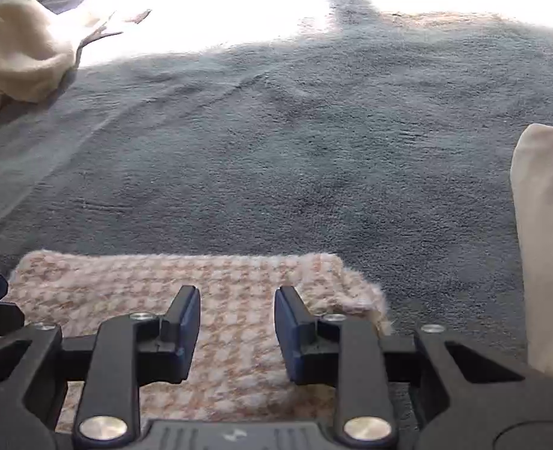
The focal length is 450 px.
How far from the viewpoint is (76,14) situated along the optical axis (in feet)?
2.48

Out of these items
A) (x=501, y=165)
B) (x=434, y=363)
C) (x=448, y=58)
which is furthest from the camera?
(x=448, y=58)

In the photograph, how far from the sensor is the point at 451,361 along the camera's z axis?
7.8 cm

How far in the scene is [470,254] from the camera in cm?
31.4

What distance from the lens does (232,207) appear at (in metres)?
0.38

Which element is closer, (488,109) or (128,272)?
(128,272)

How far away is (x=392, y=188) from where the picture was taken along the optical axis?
14.38 inches

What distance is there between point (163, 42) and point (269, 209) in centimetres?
38.1

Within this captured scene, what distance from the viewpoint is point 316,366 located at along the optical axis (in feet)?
0.31

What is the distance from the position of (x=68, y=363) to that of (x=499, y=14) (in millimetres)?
661

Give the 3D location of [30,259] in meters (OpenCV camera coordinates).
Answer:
(-0.190, 0.029, 0.315)

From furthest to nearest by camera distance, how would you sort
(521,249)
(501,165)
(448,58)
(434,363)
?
(448,58) → (501,165) → (521,249) → (434,363)

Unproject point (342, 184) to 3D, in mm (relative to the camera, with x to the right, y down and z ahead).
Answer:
(56, -34, 377)

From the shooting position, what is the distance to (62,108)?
1.787 ft

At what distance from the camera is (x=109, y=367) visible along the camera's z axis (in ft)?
0.24

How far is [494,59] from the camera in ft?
1.52

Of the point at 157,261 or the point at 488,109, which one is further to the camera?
the point at 488,109

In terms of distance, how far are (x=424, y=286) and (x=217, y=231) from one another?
0.552 ft

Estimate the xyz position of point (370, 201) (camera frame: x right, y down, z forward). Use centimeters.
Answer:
(7.6, -1.9, 36.0)

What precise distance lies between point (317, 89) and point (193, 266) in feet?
0.90

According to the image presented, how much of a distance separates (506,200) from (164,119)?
1.185 feet

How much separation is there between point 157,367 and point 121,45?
0.66 m

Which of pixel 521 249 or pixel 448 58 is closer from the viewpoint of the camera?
pixel 521 249
